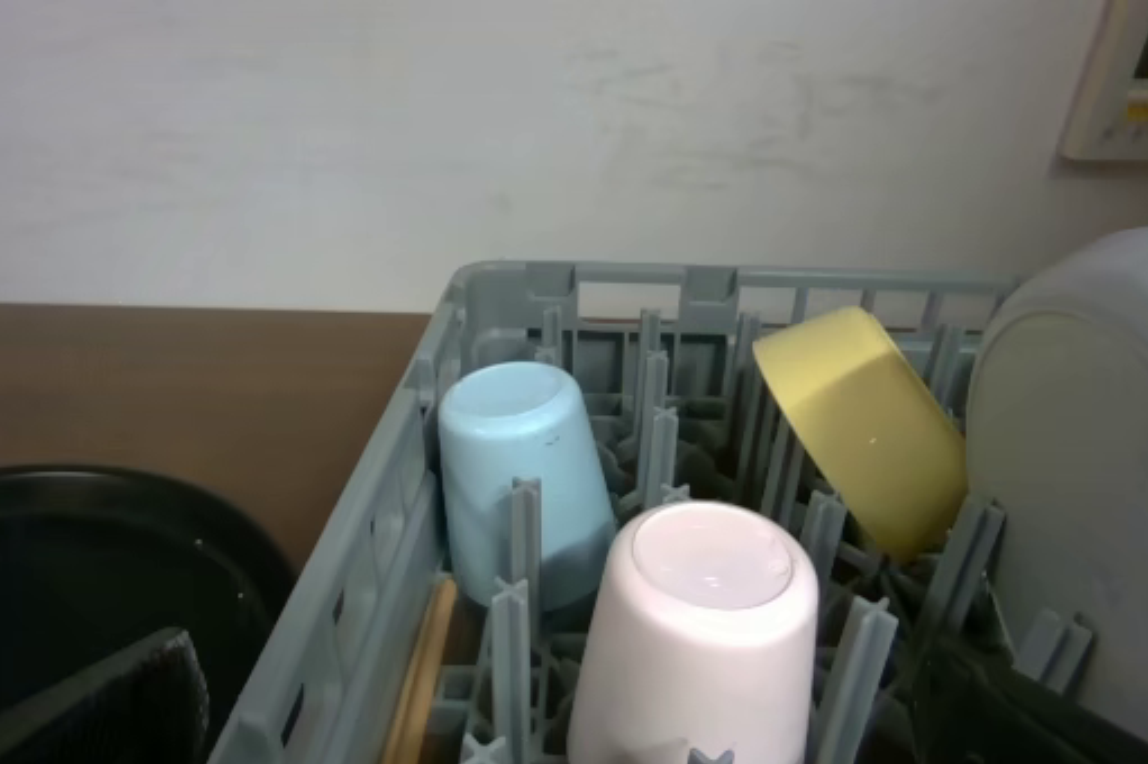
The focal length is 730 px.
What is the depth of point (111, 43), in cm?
54.0
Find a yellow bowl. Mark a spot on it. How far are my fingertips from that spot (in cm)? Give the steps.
Where the fingertips would meet: pixel (544, 671), depth: about 9.5 cm
Yellow bowl: pixel (870, 423), depth: about 27.6 cm
Forward = object depth - fingertip depth = 27.6 - 9.5 = 18.1 cm
Right of the fingertips: about 12.3 cm
Down from the fingertips: about -2.7 cm
Distance = sqrt(forward^2 + right^2 + down^2) = sqrt(18.1^2 + 12.3^2 + (-2.7)^2) = 22.0 cm
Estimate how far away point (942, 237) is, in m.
0.571
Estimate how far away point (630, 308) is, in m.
0.449
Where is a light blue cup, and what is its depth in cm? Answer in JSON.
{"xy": [515, 430], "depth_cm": 26.8}
